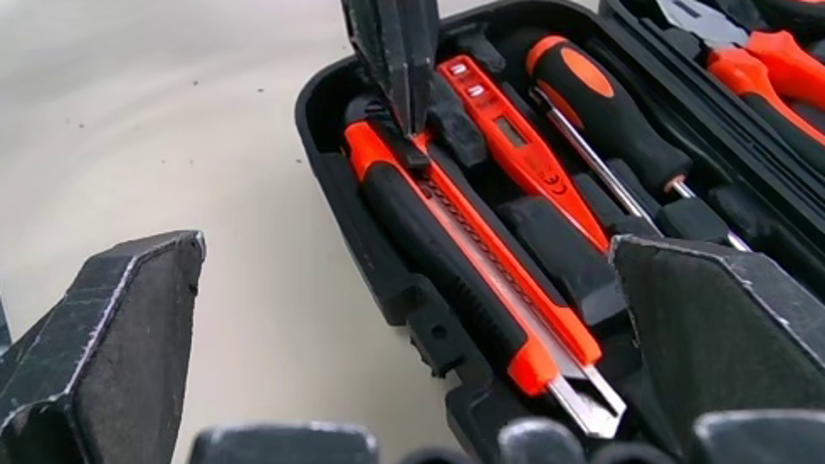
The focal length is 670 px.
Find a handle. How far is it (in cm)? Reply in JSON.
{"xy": [592, 98], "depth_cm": 26.0}
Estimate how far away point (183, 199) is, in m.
0.267
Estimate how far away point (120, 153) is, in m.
0.280
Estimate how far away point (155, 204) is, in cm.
26.5
